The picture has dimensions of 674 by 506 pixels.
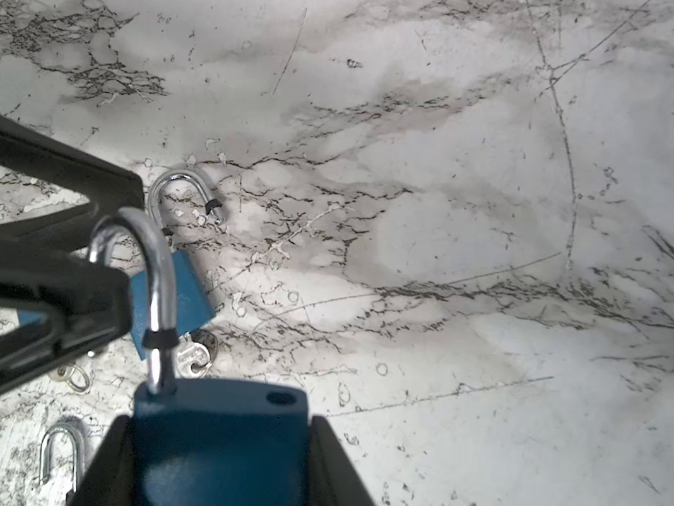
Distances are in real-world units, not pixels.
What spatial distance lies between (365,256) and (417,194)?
41mm

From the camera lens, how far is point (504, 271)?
0.237 metres

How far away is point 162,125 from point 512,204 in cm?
19.3

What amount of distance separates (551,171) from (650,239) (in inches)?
1.93

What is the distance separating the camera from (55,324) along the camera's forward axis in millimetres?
76

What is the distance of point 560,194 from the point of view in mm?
242

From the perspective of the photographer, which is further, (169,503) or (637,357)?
(637,357)

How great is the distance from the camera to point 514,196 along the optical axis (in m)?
0.240

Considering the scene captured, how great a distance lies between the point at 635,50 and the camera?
0.821 ft

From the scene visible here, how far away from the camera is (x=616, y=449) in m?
0.234

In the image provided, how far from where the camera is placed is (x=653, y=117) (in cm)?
24.8

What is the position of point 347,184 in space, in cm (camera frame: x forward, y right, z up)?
(23.6, 0.3, 3.6)

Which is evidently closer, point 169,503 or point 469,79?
point 169,503

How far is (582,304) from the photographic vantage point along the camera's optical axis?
0.780 feet

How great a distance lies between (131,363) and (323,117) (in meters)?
0.167

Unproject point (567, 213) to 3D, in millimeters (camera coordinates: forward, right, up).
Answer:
(241, 107, 21)

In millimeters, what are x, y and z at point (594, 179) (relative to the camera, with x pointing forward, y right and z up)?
(243, 120, 36)

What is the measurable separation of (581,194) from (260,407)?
21.0cm

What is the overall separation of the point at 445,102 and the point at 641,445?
0.551 ft

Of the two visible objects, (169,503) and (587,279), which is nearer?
(169,503)

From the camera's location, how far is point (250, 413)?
0.087 metres
